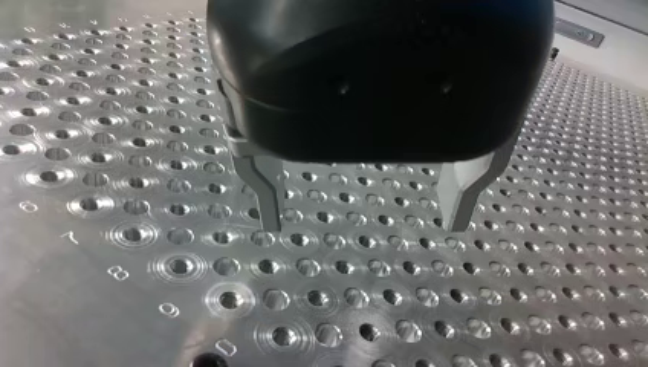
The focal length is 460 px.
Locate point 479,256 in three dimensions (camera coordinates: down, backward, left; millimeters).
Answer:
(25, -198, -64)

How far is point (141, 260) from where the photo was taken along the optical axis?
0.144 m

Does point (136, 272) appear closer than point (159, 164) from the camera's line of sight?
Yes

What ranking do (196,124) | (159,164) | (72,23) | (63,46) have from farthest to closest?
(72,23) > (63,46) > (196,124) > (159,164)

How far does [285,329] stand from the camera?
13.8 centimetres

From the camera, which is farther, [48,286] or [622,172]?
[622,172]

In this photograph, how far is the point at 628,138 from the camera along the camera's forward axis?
40.3 cm

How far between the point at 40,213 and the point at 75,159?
0.105ft

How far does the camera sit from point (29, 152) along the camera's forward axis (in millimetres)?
169

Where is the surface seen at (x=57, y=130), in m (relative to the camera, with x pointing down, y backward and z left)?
(-0.027, -0.184, 0.107)

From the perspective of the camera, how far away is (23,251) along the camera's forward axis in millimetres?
134

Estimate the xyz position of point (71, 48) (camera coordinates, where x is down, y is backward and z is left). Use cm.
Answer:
(-7.8, -24.3, 13.5)

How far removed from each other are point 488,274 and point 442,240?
0.075ft

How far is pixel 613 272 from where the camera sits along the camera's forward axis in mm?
218

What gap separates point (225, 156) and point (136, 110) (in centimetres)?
5.1

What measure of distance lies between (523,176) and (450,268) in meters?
0.121

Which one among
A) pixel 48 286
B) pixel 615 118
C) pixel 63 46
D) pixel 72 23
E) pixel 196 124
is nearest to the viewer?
pixel 48 286

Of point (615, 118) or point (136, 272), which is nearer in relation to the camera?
point (136, 272)

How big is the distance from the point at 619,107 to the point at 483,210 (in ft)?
1.158

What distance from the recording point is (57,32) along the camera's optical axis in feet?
0.828

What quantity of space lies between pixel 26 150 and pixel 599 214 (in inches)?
11.13

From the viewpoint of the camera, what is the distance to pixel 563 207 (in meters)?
0.259

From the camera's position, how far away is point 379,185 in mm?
222
